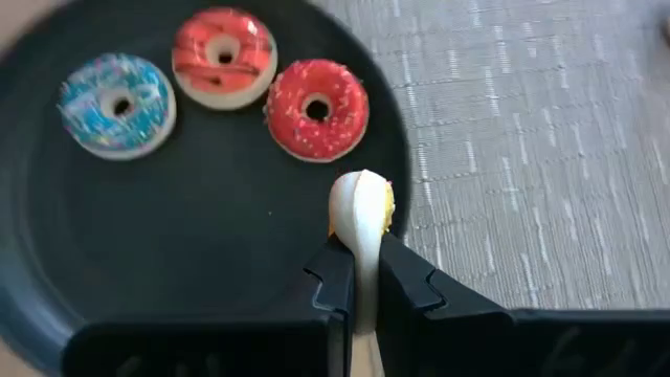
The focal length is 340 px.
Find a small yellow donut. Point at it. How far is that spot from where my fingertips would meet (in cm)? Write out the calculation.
Where the fingertips would meet: pixel (367, 247), depth ≈ 10.9 cm
Small yellow donut: pixel (360, 213), depth ≈ 9.3 cm
Ahead = object depth - fingertip depth = 9.3 - 10.9 = -1.6 cm
Right of the fingertips ≈ -0.3 cm
Down from the fingertips ≈ -1.2 cm
Distance = √(ahead² + right² + down²) = √((-1.6)² + (-0.3)² + (-1.2)²) = 2.0 cm
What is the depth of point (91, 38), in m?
0.163
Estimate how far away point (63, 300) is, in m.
0.154
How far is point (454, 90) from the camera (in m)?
0.199
